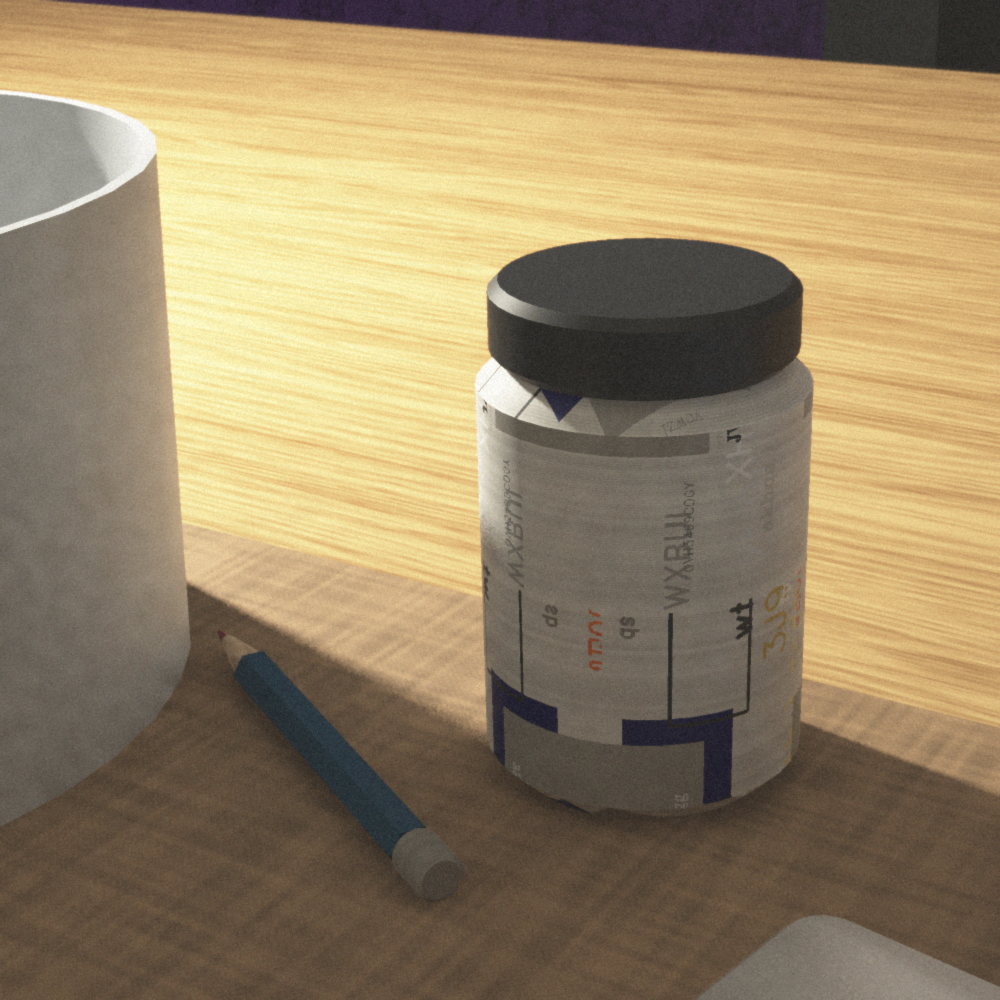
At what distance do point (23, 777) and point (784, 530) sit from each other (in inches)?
6.09

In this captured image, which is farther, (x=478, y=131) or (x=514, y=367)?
(x=478, y=131)

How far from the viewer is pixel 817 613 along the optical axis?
17.65 inches

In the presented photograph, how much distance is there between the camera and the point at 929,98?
3.379ft

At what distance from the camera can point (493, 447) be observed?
1.144ft

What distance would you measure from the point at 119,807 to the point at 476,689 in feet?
0.274

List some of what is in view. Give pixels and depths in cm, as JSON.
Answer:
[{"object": "jar", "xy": [644, 522], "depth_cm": 33.5}]

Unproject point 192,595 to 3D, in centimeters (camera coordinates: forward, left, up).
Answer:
(46.5, 7.5, -2.3)

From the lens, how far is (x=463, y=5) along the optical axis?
293.0 cm

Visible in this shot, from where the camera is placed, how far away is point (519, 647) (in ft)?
1.173

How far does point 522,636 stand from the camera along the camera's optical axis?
356 millimetres

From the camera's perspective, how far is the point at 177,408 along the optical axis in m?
0.595

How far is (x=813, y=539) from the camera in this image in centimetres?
48.8

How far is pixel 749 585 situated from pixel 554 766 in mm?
52

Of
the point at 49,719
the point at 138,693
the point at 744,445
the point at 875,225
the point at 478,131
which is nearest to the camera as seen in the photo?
the point at 744,445

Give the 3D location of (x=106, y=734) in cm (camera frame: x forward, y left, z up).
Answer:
(38.9, 8.1, -4.8)

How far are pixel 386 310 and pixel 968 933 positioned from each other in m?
0.405

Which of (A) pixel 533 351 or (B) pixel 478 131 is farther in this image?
(B) pixel 478 131
